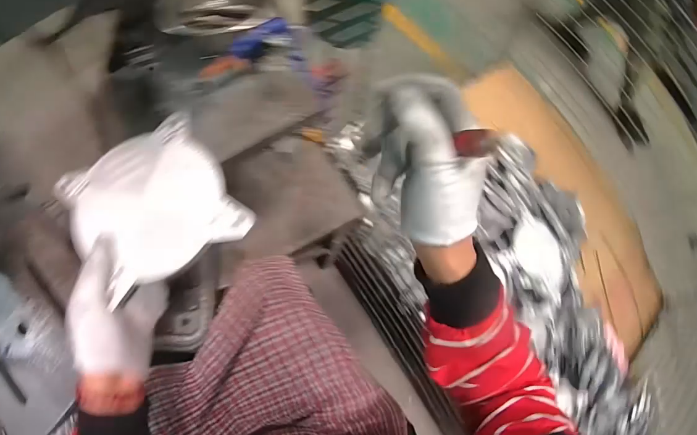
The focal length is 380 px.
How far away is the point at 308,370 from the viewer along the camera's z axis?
0.491m

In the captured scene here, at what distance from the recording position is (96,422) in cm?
22.4

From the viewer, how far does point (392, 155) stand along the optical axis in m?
0.267

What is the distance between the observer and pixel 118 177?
298 mm

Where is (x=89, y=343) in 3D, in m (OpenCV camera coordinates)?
(-0.198, 0.098, 0.233)

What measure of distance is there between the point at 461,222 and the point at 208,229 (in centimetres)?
19.9

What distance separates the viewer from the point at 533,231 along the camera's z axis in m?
0.912

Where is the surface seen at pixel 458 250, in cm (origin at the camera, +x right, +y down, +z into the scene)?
(8.2, 2.3, 27.4)

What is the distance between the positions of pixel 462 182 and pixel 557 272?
877mm

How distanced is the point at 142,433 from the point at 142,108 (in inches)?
13.68

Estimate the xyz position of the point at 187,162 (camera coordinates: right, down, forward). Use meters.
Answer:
(-0.141, -0.052, 0.314)

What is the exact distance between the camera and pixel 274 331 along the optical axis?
20.28 inches

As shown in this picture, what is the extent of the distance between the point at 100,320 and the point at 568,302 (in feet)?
3.572

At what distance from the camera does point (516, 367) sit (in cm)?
31.3

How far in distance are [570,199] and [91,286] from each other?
4.121 ft

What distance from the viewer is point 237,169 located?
2.425 ft

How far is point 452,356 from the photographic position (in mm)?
322
